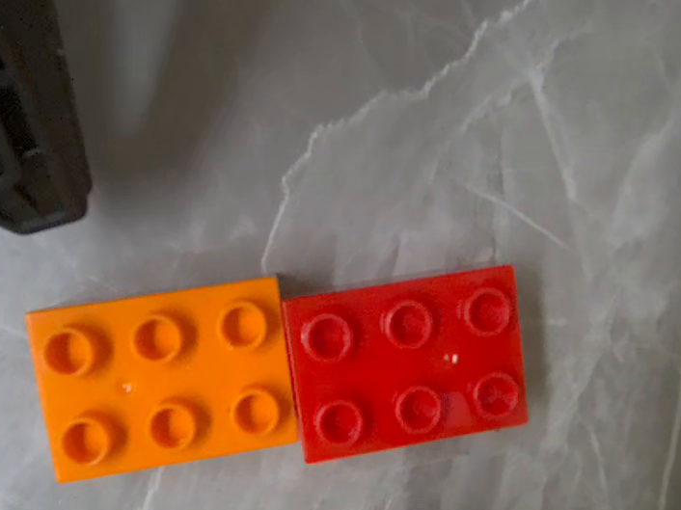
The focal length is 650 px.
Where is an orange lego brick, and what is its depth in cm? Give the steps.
Pixel: (166, 373)
Edge pixels: (41, 398), (286, 357)
Span in the image = sqrt((286 - 41)^2 + (398 - 357)^2) = 248 px
Real span: about 4.7 cm
Depth = focal length * real span / span in the image = 650 * 4.7 / 248 = 12.3 cm
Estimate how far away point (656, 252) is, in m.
0.157
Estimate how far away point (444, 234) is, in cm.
15.0
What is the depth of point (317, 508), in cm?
15.4
